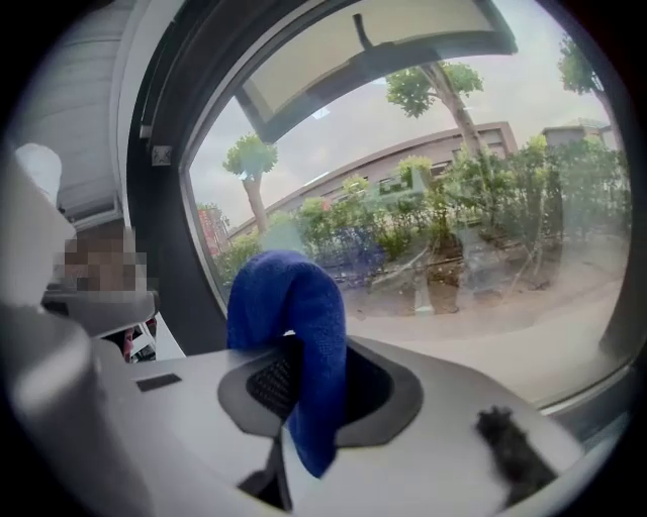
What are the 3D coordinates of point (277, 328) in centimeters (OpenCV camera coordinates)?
(-2.9, 4.1, 8.5)

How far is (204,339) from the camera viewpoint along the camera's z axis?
0.26 meters

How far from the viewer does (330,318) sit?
0.246 ft

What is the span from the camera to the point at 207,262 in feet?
0.94

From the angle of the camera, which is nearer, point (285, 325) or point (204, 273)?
point (285, 325)

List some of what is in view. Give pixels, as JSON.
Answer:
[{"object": "window glass", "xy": [456, 233]}, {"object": "blue cloth", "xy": [292, 302]}]

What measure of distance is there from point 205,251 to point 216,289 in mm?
86

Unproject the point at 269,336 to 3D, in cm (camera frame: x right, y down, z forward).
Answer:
(-3.3, 4.5, 8.2)

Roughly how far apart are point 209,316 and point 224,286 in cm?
7.7

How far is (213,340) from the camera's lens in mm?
278

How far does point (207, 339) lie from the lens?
0.877 ft

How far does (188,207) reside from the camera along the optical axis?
0.841ft

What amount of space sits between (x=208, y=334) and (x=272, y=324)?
0.32 metres

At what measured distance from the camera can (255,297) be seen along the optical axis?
0.08 m

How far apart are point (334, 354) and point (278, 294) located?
4.5 centimetres

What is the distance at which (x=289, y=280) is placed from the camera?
0.09 meters
